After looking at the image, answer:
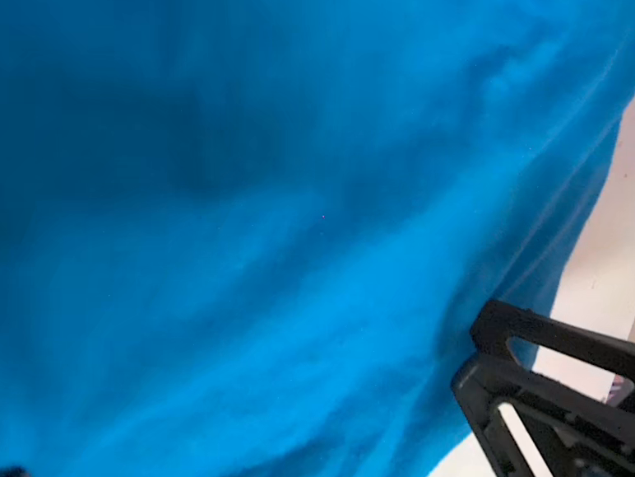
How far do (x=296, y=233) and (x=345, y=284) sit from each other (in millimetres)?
20

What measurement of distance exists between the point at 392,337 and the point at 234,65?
0.09 m

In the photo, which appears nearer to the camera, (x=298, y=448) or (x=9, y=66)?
(x=9, y=66)

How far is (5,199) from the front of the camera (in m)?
0.08

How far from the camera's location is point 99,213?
0.286 ft

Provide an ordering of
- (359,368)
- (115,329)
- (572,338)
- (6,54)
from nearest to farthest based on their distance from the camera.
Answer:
(6,54) < (115,329) < (359,368) < (572,338)

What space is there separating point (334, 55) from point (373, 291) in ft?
0.18

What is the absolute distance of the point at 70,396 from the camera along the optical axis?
96mm

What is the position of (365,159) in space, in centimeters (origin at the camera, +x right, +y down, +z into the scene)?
(1.0, -1.6, 11.7)

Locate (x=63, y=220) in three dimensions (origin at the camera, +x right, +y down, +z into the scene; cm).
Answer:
(-3.9, -0.3, 8.4)

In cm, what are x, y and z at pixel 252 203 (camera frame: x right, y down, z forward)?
(-1.2, -0.7, 10.4)

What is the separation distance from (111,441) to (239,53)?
71 millimetres

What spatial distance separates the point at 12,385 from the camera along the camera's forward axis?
8.8 cm

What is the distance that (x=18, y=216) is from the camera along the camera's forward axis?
80mm

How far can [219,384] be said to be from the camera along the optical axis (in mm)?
117

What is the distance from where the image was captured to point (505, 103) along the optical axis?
0.15 m

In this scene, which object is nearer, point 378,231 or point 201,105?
point 201,105

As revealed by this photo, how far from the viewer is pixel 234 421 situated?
0.12 meters

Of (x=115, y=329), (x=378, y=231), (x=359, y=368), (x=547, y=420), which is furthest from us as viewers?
(x=547, y=420)

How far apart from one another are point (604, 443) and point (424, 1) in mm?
131

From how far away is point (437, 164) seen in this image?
0.13 metres

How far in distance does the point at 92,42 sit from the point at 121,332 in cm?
4.7

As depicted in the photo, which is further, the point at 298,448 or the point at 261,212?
the point at 298,448
